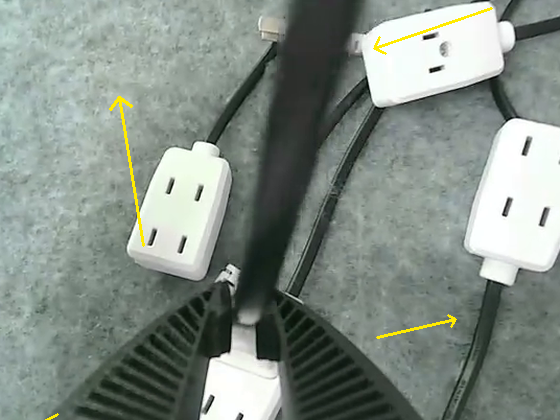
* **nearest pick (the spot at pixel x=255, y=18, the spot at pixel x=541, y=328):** The spot at pixel x=541, y=328.
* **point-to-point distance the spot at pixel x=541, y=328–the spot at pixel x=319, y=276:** 8.3 cm.
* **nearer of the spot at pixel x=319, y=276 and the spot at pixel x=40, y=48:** The spot at pixel x=319, y=276.
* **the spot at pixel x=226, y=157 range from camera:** 21.1 cm.
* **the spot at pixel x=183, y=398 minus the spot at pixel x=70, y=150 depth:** -13.8 cm.
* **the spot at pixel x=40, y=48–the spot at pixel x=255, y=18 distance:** 11.5 cm.
